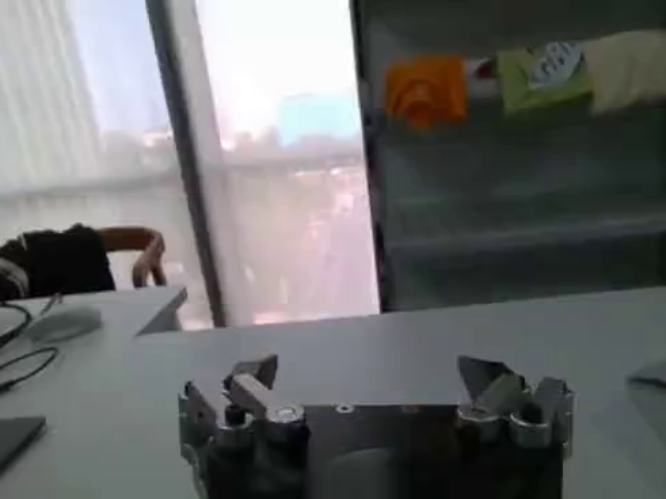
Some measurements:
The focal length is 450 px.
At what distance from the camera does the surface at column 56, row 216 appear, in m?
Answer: 1.889m
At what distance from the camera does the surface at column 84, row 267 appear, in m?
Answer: 1.617m
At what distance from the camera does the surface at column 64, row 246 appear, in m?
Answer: 1.583m
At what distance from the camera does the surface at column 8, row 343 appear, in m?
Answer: 0.660m
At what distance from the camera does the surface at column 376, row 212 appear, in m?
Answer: 1.007m
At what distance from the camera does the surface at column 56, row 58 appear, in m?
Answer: 1.717m
